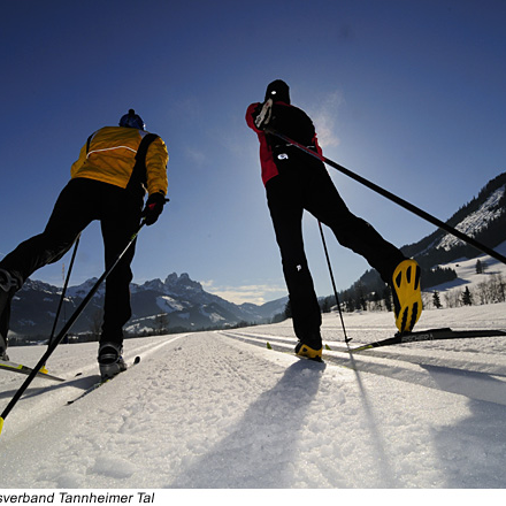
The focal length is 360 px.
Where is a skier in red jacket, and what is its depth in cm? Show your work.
Pixel: (328, 206)
Edges: (266, 91), (401, 330)
Apparent size = sqrt((401 - 266)^2 + (330 - 91)^2) = 274 px
Physical size: about 125.0 cm
Depth = focal length * physical size / apparent size = 360 * 125.0 / 274 = 164.2 cm
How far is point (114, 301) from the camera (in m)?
1.656
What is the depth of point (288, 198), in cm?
165.1
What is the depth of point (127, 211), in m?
1.717
